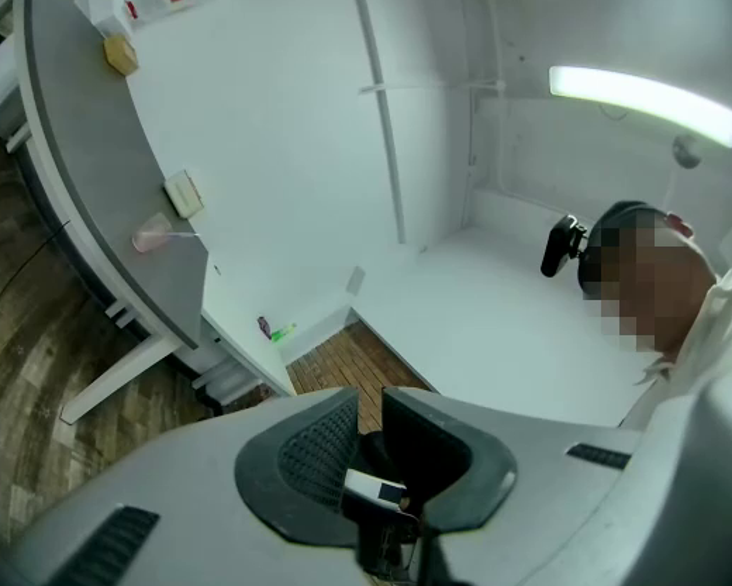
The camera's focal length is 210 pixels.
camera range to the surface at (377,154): 119 cm.
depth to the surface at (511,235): 177 cm.
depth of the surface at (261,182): 92 cm.
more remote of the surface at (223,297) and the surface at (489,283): The surface at (489,283).
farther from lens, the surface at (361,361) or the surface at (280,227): The surface at (361,361).
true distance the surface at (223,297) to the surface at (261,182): 59 cm.
